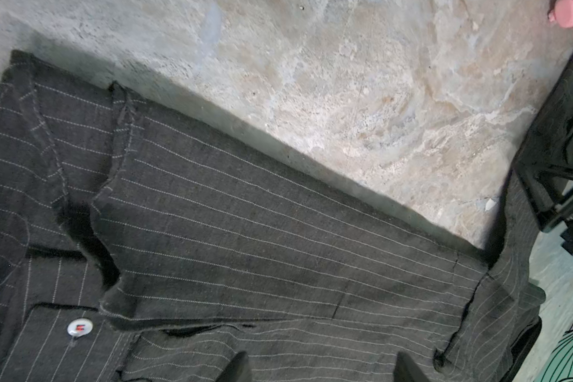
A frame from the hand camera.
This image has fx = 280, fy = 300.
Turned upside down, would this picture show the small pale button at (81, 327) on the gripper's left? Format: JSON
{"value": "no"}

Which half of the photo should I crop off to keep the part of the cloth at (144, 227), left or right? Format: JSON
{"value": "right"}

